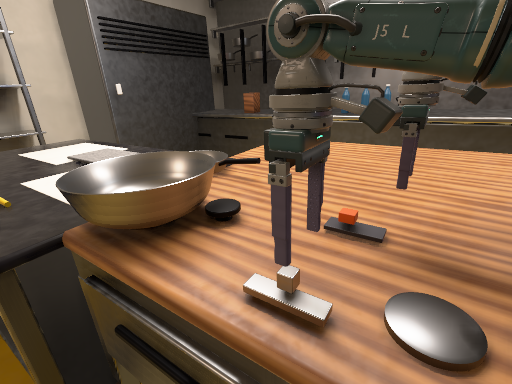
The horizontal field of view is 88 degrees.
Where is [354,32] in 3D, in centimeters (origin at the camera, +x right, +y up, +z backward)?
(8.0, 12.9, -21.6)

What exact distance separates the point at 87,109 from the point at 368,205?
10.431ft

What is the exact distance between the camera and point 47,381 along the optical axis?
0.689 m

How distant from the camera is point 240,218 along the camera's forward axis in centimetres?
66.8

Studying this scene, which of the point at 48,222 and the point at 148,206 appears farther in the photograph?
the point at 48,222

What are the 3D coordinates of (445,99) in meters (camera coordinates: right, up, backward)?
(2.198, 1.073, -3.101)

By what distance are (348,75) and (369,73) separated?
0.873ft

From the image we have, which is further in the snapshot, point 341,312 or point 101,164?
point 101,164

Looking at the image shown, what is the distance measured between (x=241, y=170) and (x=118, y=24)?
2.511 m

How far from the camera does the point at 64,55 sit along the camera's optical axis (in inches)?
108.79

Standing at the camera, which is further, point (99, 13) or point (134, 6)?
point (134, 6)

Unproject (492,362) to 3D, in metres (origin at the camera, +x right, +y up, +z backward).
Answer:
(0.268, -0.193, -0.303)

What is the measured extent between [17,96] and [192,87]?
1.768 metres

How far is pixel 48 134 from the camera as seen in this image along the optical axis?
2762mm

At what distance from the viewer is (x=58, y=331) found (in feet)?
3.592

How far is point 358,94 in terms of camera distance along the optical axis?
3593 millimetres

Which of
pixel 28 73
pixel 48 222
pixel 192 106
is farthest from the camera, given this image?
pixel 192 106

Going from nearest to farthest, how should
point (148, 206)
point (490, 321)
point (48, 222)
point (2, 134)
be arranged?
point (490, 321)
point (148, 206)
point (48, 222)
point (2, 134)

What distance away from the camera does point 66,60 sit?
2785 mm

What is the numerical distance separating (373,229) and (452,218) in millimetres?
218

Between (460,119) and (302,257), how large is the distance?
7.211 ft

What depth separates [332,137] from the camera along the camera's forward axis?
2677 mm

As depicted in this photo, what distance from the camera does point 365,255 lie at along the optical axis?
19.74 inches
